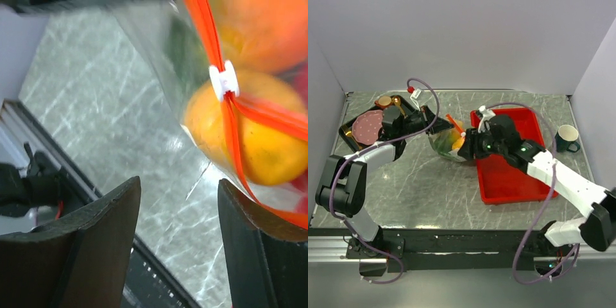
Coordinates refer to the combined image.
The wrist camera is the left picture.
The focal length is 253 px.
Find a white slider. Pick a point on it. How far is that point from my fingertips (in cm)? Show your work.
Where the fingertips would meet: pixel (177, 183), depth ~ 14.9 cm
White slider: pixel (221, 81), depth ~ 11.1 cm
Ahead = object depth - fingertip depth = 11.1 - 14.9 = -3.8 cm
Right of the fingertips ~ 2.1 cm
Down from the fingertips ~ -5.0 cm
Total distance = sqrt(ahead**2 + right**2 + down**2) = sqrt((-3.8)**2 + 2.1**2 + (-5.0)**2) = 6.6 cm
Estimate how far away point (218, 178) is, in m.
0.35
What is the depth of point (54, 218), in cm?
51.4
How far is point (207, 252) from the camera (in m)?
0.36
